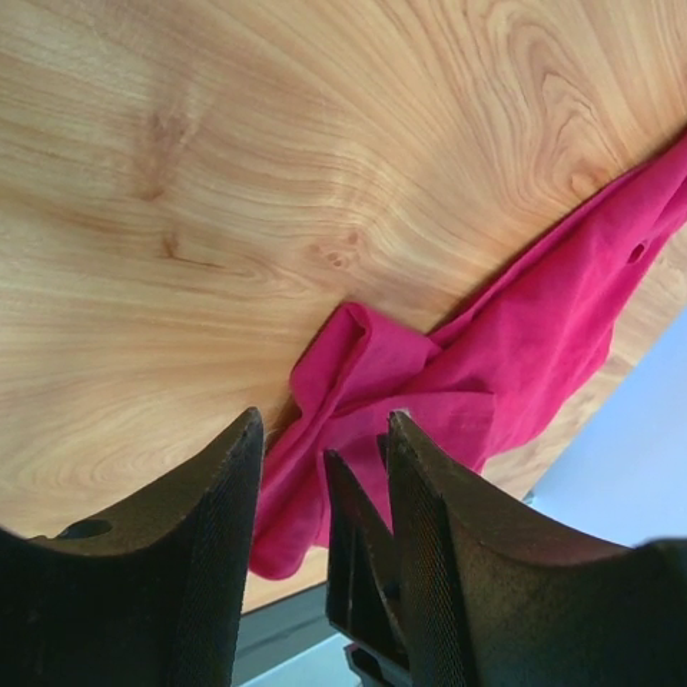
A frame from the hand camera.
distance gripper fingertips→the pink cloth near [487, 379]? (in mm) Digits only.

184

